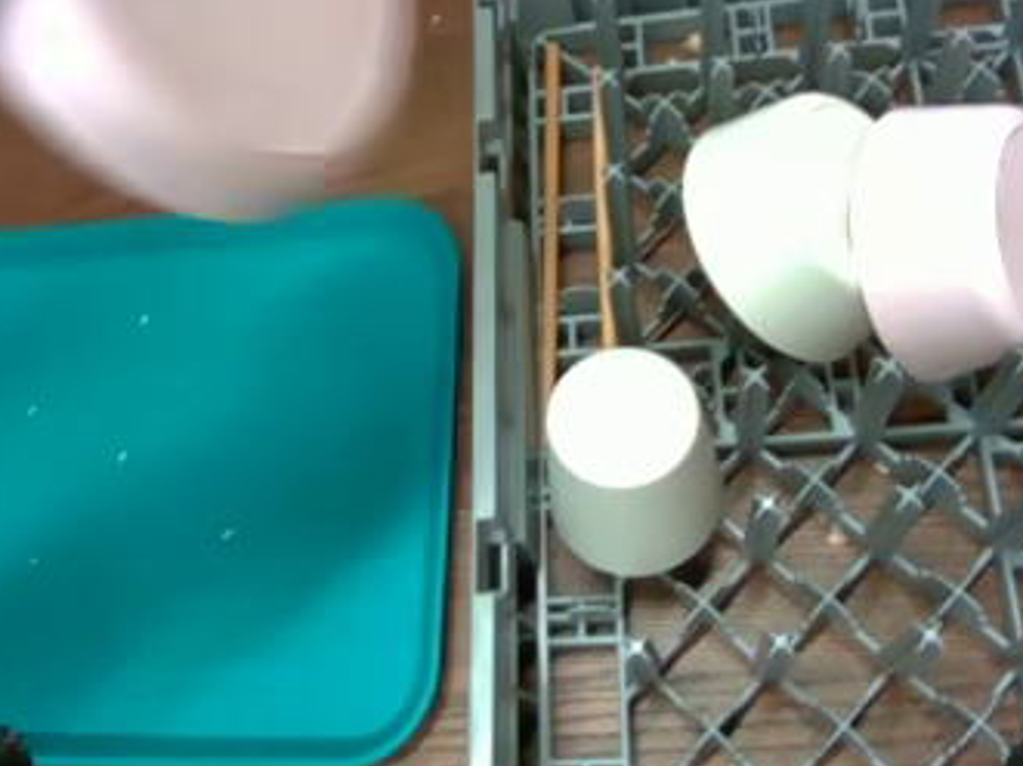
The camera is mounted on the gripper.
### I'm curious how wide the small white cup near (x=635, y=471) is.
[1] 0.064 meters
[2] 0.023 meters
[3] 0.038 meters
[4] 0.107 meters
1

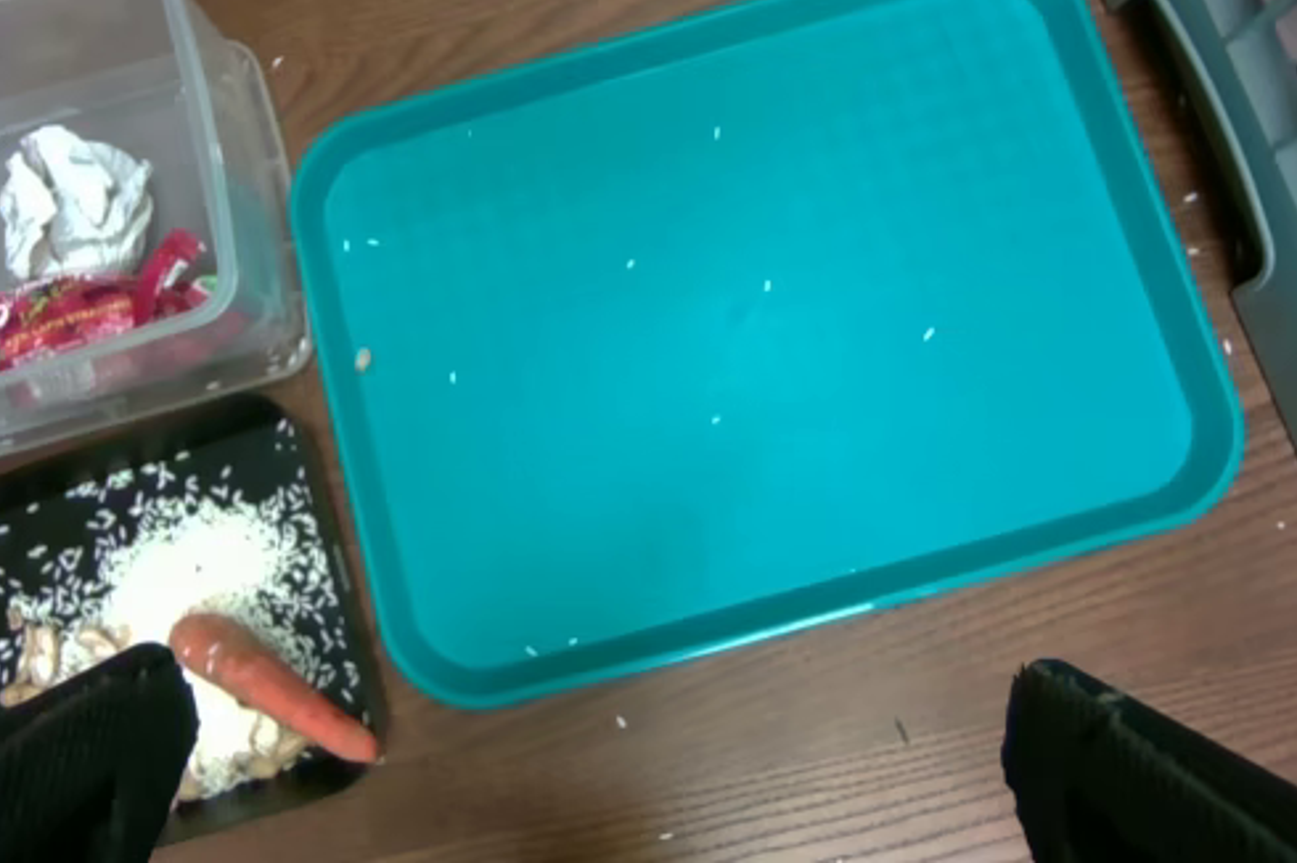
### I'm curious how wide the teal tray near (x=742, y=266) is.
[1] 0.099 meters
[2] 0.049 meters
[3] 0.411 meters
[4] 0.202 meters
3

